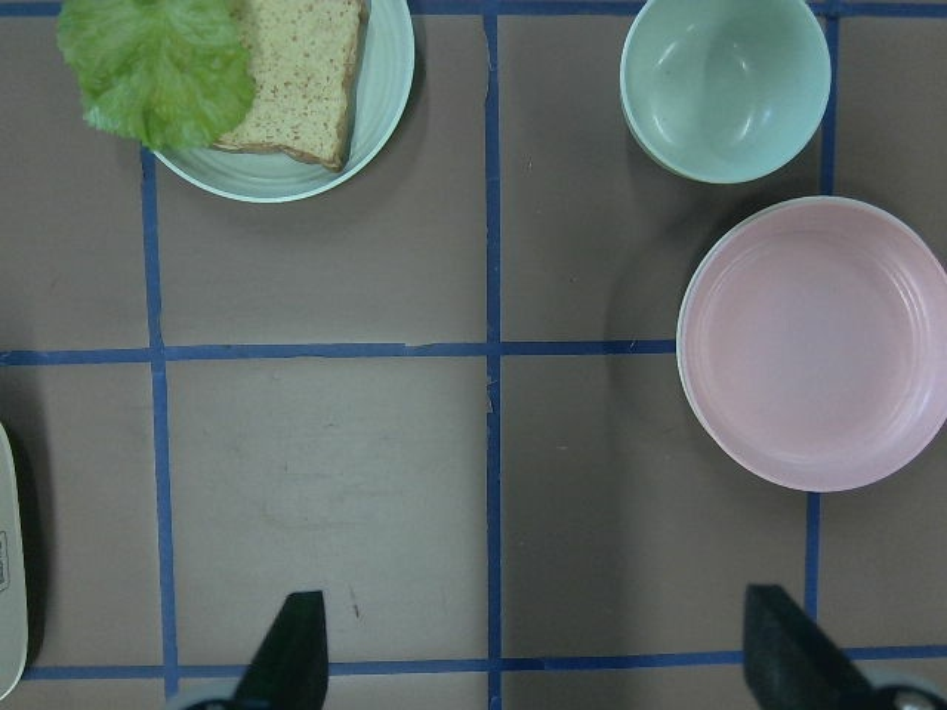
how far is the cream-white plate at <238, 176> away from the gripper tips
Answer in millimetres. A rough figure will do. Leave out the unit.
406
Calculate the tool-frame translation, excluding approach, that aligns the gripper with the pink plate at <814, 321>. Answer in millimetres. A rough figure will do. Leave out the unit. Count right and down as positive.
[231, -45]
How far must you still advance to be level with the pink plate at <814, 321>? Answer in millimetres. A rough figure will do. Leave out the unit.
350
